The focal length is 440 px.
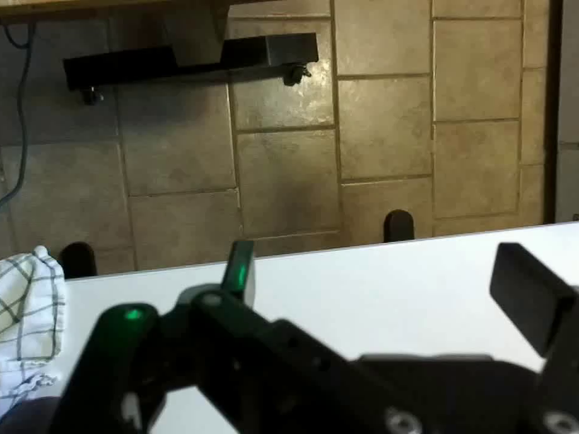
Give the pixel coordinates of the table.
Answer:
[379, 295]

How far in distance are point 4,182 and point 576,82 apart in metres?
1.805

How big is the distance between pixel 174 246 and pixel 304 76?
0.672m

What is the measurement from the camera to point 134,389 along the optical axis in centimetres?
8.8

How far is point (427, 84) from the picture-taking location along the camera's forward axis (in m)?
1.472

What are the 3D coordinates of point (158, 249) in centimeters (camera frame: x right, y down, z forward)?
(-41.0, 10.3, 138.4)

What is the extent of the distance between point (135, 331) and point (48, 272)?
0.523 m

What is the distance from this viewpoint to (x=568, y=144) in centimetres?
149.0

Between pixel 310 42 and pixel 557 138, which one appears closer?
pixel 310 42

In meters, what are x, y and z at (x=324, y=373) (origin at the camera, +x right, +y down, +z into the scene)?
(0.007, 0.030, 0.085)

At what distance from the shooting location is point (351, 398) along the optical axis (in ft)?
0.248

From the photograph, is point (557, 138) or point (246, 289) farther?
point (557, 138)

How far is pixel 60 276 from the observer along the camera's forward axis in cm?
55.1

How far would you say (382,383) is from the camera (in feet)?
0.266

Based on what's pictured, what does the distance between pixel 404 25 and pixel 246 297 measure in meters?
1.501

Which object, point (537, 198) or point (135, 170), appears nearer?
point (135, 170)

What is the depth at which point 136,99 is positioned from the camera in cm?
132.3

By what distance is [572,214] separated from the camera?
148.2 cm
